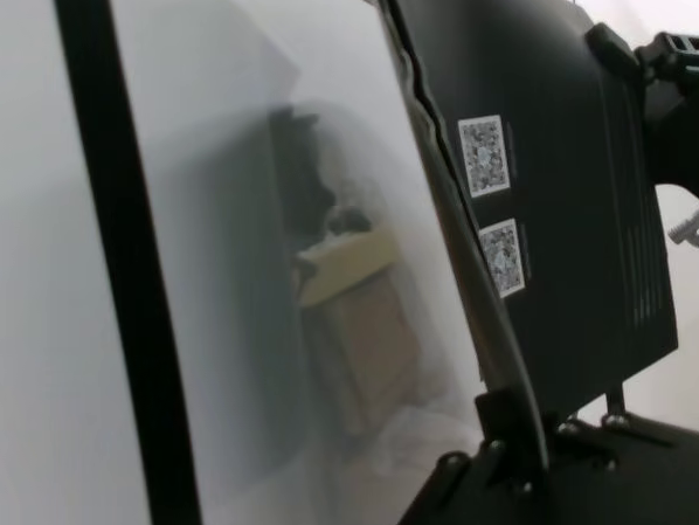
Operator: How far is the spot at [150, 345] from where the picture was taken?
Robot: Somewhere near 14.4 centimetres.
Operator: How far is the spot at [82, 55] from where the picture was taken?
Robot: Somewhere near 13.4 centimetres.
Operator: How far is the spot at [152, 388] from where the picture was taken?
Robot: Somewhere near 14.3 centimetres.
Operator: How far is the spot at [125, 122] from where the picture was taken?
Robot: Somewhere near 14.3 centimetres.
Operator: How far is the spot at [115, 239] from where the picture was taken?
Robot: Somewhere near 13.8 centimetres.
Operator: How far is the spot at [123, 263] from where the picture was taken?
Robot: Somewhere near 13.9 centimetres.
